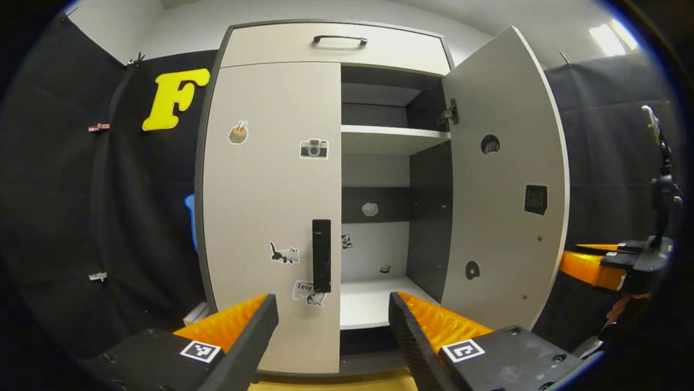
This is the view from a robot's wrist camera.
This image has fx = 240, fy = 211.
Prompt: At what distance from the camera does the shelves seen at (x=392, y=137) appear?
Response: 0.475 m, roughly.

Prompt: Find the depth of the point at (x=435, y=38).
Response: It's 0.445 m away.

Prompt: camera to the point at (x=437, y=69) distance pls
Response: Approximately 0.445 m.

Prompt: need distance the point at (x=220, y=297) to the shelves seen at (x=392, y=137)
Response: About 0.537 m apart.

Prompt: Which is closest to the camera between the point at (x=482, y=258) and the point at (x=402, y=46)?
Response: It looks like the point at (x=482, y=258) is nearer.

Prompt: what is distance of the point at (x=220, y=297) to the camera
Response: Depth: 0.396 m.

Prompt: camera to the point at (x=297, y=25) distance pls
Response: 0.401 m.

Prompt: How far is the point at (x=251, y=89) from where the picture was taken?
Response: I'd estimate 0.392 m.

